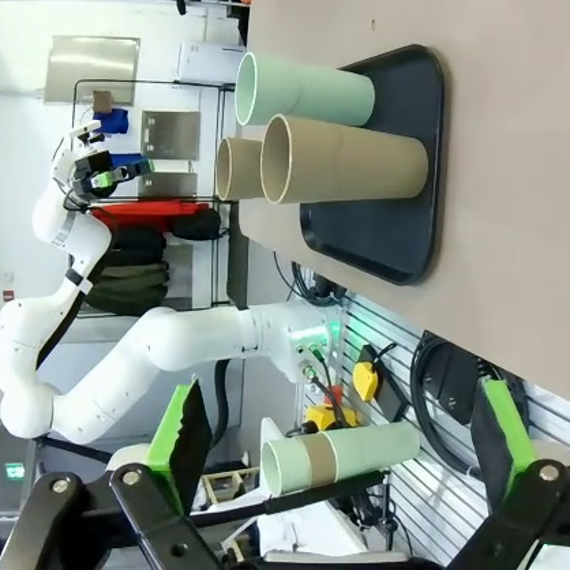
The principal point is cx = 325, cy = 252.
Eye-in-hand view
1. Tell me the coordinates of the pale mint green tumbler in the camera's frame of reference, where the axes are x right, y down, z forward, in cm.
[-5.6, -18.8, 52.0]
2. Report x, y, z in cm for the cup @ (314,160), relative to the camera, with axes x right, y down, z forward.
[-1.1, -8.5, 43.5]
